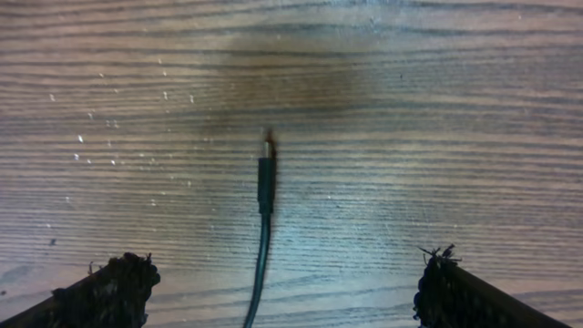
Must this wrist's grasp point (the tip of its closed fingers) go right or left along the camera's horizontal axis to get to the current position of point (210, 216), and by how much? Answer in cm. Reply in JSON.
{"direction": "left", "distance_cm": 4.1}

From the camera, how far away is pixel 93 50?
13.5 cm

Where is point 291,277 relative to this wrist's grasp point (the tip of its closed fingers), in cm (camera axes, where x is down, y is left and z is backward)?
(2.9, -0.2, -7.0)

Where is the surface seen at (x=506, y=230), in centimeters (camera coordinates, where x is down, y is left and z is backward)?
(3.3, -10.7, -14.4)

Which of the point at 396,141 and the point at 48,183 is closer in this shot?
the point at 396,141

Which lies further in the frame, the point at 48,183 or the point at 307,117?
the point at 48,183

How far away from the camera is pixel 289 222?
0.504 ft

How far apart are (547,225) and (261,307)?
0.155 meters

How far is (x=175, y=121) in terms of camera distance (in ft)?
0.466

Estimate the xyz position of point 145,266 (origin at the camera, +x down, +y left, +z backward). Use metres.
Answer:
(0.032, 0.044, -0.090)

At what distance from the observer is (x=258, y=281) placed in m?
0.166

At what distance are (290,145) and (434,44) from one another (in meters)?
0.075

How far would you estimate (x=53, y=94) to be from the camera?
0.143 meters

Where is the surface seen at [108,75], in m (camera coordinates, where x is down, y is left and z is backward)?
(-0.041, 0.085, -0.138)

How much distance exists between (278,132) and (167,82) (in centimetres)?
5.6

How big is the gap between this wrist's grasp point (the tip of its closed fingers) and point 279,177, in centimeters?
5.8

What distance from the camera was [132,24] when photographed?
0.426 feet

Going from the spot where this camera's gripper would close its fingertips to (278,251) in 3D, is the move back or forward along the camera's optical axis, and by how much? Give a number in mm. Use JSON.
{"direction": "forward", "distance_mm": 65}

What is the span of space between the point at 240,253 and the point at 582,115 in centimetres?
17.1

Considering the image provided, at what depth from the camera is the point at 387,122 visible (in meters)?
0.133

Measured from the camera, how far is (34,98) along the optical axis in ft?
0.476

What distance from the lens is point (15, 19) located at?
0.439 feet

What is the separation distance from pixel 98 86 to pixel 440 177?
6.61 inches

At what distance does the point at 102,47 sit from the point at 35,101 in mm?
48
